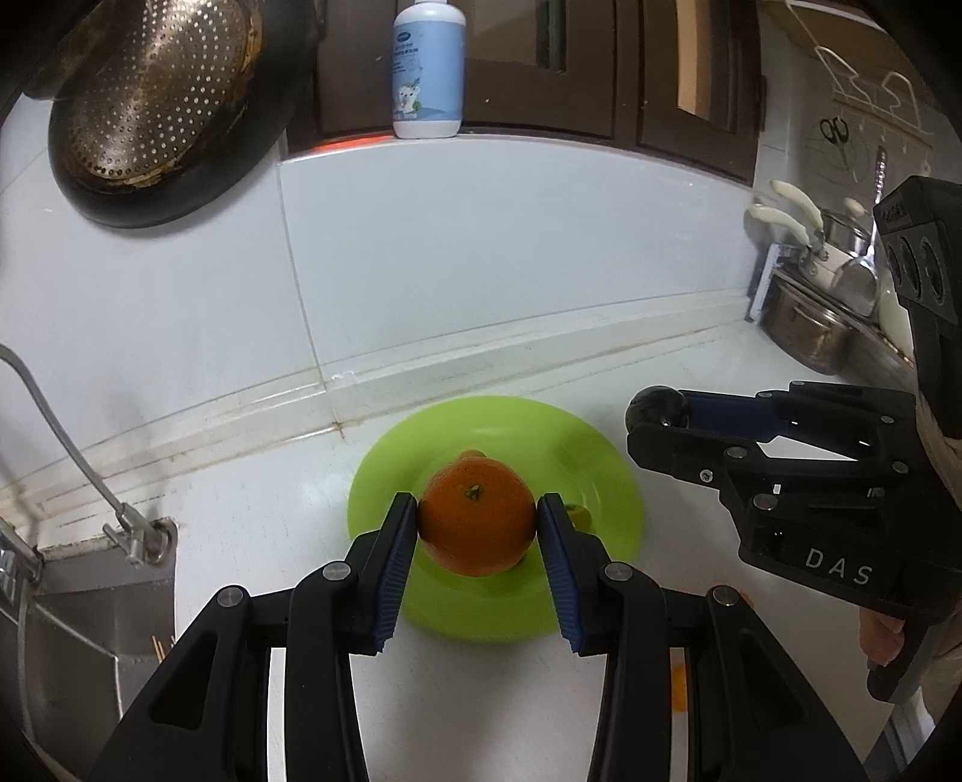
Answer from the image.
If a flashlight at the dark round fruit at <662, 405> were aimed straight at the orange at <475, 511>, which way across the photo would its beam point, left or right? Answer: left
If the two objects switched spots, which would shift left in the camera's view, the dark round fruit at <662, 405> or the orange at <475, 511>? Answer: the dark round fruit
